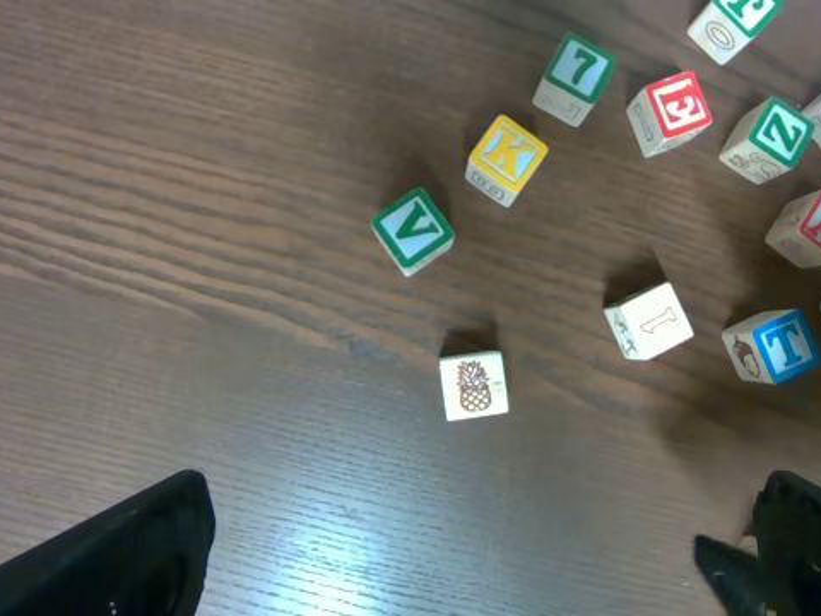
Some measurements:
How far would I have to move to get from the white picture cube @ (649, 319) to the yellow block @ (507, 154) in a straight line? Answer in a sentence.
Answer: The white picture cube @ (649, 319) and the yellow block @ (507, 154) are 0.108 m apart.
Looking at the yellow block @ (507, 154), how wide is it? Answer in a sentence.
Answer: To fit around the yellow block @ (507, 154), the fingers should spread 0.030 m.
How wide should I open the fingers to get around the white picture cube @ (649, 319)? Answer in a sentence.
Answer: The estimated width of the white picture cube @ (649, 319) is 0.036 m.
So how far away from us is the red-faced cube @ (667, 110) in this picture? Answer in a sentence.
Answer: In this image, the depth of the red-faced cube @ (667, 110) is roughly 0.287 m.
